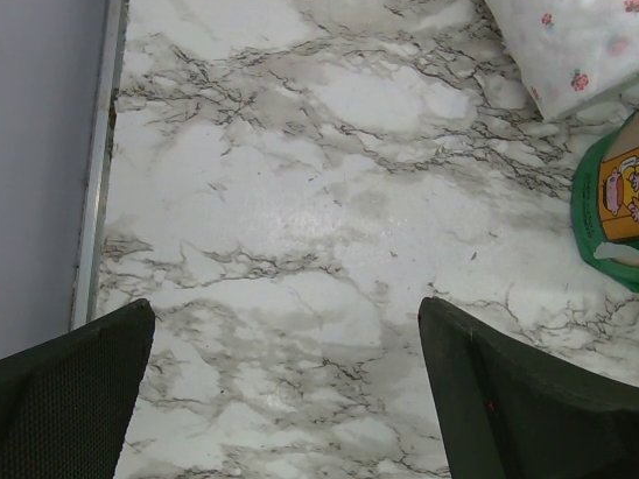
[request] The green snack bag @ (624,194) within 150 millimetres of the fingers' ends? (Y/N)
[reply] N
